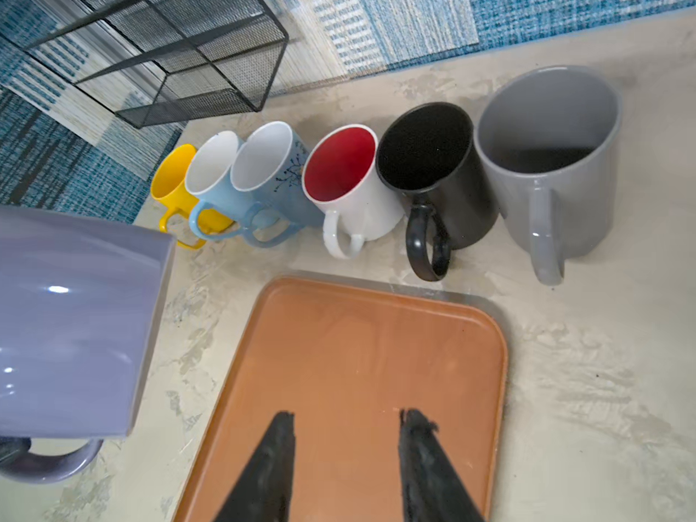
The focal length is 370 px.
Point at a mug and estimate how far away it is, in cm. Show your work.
Location: (548, 127)
Endpoints: (529, 73), (595, 246)
Apparent size = sqrt((595 - 529)^2 + (246 - 73)^2) = 185 px
Actual size ≈ 12.8 cm
Depth = focal length * actual size / apparent size = 370 * 12.8 / 185 = 25.6 cm
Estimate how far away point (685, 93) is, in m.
0.301
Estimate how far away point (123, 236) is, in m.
0.157
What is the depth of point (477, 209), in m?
0.301
